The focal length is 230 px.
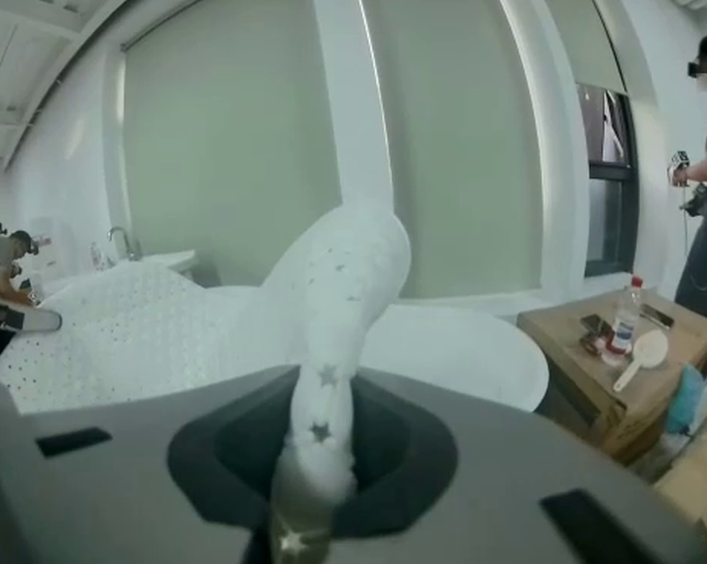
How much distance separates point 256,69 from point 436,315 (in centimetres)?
146.2

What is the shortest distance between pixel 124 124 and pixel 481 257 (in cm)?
245.2

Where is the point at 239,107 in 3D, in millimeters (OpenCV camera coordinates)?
(-570, -898, 889)

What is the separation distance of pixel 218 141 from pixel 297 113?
0.473 metres

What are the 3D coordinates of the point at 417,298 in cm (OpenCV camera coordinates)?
(32.3, 8.8, 118.1)

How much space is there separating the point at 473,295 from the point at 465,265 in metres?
0.173

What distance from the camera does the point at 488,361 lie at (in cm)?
71.6

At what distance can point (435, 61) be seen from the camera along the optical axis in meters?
0.779

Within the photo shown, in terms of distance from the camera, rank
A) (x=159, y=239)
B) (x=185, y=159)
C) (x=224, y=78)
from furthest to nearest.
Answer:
(x=159, y=239)
(x=185, y=159)
(x=224, y=78)

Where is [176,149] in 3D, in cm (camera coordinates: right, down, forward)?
(-103.3, -77.3, 97.3)

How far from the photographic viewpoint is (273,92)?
85.9 cm

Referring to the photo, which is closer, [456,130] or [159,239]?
[456,130]

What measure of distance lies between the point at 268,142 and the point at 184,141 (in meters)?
0.574

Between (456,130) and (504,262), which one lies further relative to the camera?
(504,262)

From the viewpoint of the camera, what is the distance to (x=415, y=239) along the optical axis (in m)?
1.080

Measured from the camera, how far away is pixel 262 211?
1.074 metres

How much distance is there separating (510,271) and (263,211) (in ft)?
4.267

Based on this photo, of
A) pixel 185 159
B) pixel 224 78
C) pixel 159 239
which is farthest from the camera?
pixel 159 239

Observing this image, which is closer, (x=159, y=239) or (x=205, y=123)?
(x=205, y=123)

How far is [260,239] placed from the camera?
3.688ft

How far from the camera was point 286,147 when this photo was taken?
3.136 feet

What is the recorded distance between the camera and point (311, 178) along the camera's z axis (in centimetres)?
100.3

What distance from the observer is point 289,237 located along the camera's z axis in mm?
1110
